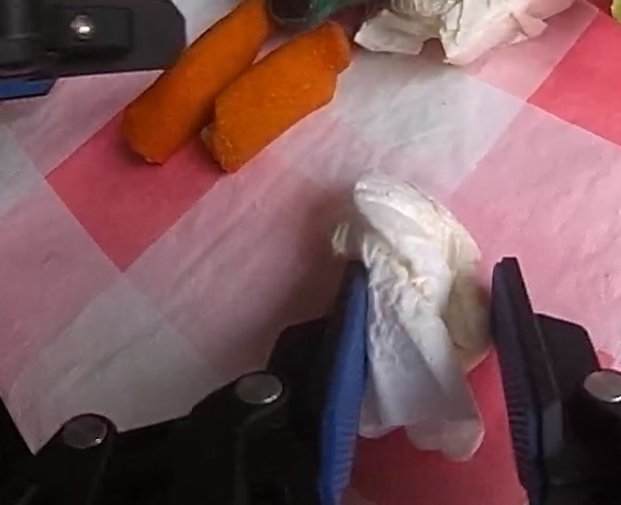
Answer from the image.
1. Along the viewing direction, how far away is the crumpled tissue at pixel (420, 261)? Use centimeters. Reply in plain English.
The camera is 11.6 centimeters from the crumpled tissue at pixel (420, 261).
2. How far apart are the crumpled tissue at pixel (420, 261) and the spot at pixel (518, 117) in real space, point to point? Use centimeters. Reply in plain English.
Best guess: 6.2 centimeters.
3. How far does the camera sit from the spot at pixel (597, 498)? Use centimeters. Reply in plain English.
I'd estimate 6.7 centimeters.
